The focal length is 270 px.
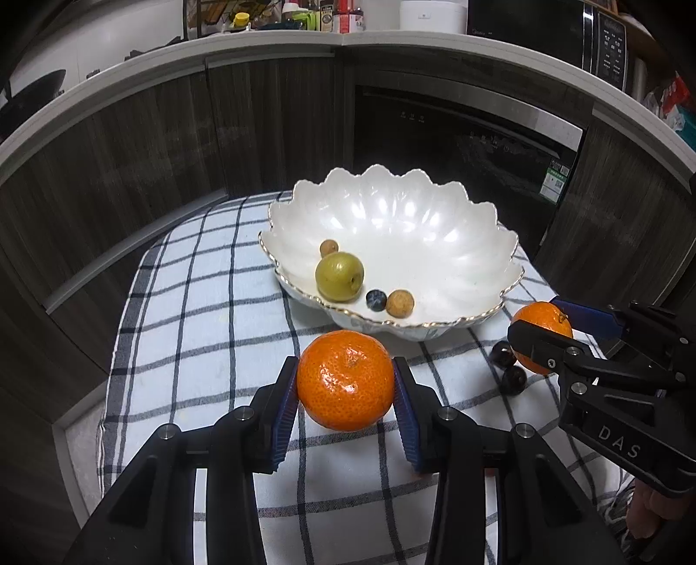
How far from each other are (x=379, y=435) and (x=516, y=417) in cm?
12.9

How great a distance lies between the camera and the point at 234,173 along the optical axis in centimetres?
57.3

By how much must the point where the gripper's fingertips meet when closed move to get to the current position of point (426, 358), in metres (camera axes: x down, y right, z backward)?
(0.024, 0.077, -0.107)

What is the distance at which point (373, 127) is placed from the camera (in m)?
0.633

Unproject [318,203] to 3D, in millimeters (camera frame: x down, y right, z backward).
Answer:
(-123, -35, -340)

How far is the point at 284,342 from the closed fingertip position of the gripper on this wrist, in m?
0.130

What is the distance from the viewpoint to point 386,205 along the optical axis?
368 mm

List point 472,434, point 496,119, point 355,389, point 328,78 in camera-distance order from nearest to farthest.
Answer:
point 472,434 < point 355,389 < point 496,119 < point 328,78

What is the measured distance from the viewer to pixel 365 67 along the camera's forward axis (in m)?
0.518

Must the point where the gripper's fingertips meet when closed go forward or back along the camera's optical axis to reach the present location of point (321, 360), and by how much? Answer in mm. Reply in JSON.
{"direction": "back", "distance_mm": 29}

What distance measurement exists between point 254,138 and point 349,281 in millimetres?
529

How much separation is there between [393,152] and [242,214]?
0.464 m

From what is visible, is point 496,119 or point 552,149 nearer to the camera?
point 552,149

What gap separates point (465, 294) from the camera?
273mm

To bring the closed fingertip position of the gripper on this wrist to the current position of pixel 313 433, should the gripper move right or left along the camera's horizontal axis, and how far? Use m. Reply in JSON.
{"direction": "left", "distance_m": 0.024}

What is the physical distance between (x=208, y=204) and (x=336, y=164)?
16.66 inches

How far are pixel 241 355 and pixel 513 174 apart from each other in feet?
1.909

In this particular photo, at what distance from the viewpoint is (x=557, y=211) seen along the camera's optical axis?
1.293ft

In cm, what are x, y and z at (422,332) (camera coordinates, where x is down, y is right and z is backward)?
(2.7, 5.8, -19.3)

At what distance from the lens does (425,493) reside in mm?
154

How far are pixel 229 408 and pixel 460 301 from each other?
249 mm

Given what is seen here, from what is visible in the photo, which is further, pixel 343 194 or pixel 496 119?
pixel 496 119

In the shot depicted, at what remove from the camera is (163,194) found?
18.43 inches

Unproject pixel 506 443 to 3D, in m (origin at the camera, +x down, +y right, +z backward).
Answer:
(0.045, 0.050, -0.062)

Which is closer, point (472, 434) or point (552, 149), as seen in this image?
point (472, 434)

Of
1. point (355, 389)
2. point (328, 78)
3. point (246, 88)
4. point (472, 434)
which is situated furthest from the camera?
point (328, 78)

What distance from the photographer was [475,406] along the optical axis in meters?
0.201
